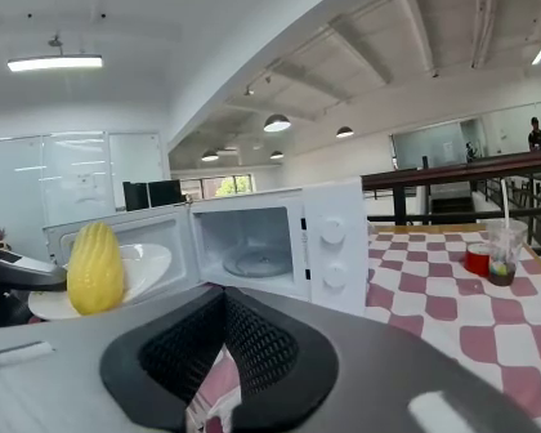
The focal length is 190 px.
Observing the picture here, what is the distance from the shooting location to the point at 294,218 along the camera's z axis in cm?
39.1

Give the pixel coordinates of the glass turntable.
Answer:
(258, 264)

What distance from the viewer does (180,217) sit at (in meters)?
0.49

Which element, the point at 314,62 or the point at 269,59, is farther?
the point at 314,62

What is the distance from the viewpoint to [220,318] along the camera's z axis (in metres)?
0.10

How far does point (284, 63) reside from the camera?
311.2 centimetres

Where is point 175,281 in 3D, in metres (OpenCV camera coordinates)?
(-0.245, 0.182, 0.478)

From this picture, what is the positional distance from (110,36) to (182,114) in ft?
5.45

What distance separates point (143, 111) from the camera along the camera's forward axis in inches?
104.12

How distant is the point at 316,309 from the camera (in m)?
0.09

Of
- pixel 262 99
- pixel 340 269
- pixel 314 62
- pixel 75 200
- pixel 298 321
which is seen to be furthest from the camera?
pixel 262 99

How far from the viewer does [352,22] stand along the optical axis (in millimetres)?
2197

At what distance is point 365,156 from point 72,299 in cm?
563.0

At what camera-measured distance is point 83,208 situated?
87.18 inches

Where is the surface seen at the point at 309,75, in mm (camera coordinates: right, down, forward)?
(975, -2962, 3597)

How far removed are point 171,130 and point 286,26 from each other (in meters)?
2.65

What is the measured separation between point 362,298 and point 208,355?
0.30 meters
